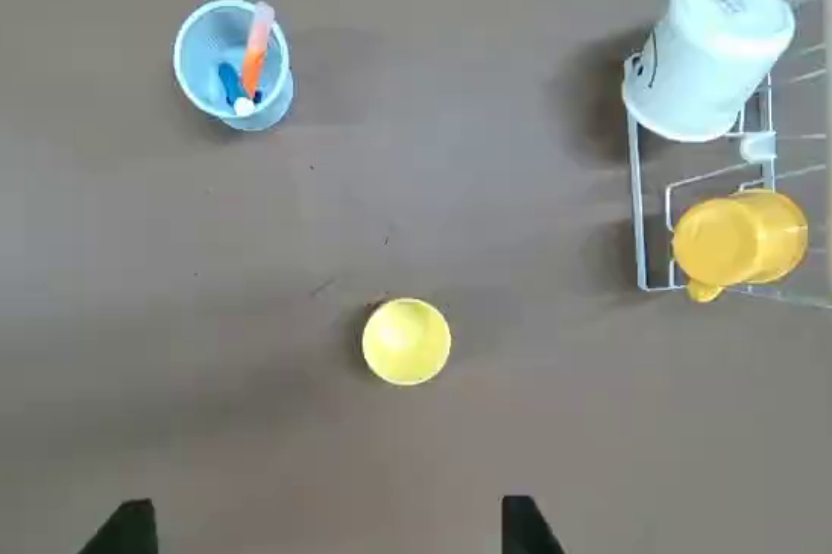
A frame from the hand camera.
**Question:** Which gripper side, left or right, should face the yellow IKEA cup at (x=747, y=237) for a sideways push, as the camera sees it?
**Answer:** right

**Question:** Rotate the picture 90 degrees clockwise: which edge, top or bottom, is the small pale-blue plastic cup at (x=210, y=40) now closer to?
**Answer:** top

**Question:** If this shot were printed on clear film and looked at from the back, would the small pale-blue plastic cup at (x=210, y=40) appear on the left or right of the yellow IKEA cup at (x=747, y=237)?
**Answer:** right

